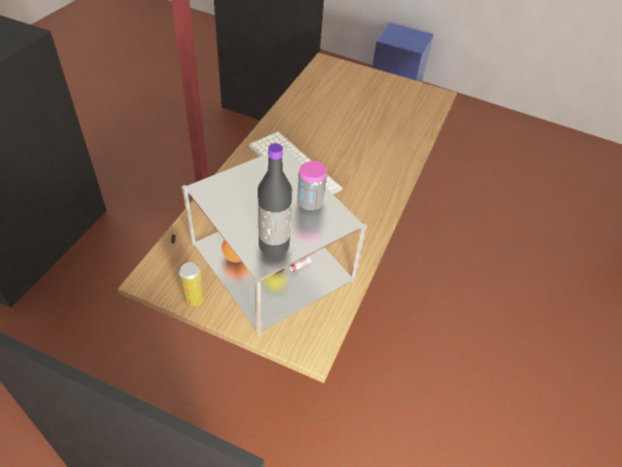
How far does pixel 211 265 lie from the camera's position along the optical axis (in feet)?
5.157

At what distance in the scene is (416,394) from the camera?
2185 millimetres

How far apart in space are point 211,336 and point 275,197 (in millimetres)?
1288

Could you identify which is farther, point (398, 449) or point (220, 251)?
point (398, 449)

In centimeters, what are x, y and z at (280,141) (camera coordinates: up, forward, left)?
(32.5, 194.1, 10.8)

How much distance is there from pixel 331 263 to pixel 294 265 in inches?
4.45

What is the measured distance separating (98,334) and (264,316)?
1.128m

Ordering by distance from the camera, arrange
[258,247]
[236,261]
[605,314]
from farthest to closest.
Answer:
[605,314] → [236,261] → [258,247]

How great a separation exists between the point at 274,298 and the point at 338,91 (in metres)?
1.034

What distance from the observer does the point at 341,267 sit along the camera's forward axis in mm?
1596

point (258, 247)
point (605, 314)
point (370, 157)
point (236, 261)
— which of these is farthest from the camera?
point (605, 314)

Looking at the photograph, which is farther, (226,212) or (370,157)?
(370,157)

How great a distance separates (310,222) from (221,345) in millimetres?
1078

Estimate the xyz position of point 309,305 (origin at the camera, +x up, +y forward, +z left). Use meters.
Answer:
(-0.199, 1.507, 0.004)

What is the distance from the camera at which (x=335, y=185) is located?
5.934 ft

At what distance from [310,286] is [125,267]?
1291 mm

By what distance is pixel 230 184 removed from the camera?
146.9cm

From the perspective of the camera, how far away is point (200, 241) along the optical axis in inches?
64.06

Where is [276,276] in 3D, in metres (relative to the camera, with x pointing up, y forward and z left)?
(-0.123, 1.558, 0.098)

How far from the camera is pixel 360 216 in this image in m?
1.745

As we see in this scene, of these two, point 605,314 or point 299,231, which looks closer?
point 299,231

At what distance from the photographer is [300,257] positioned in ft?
4.321

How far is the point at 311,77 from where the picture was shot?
7.393ft
